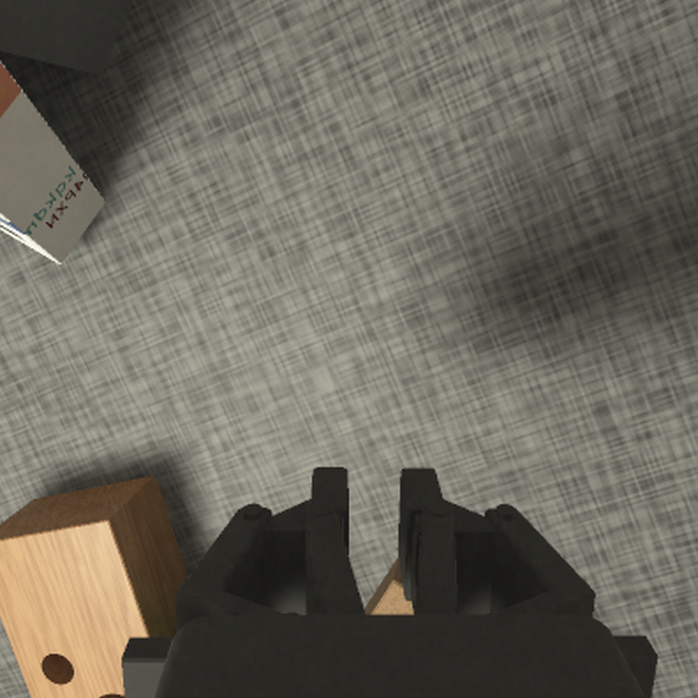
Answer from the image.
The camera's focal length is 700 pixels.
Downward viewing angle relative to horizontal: 72°
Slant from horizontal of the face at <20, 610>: 0°
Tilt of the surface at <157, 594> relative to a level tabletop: 90°
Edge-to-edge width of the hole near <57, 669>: 1.4 cm
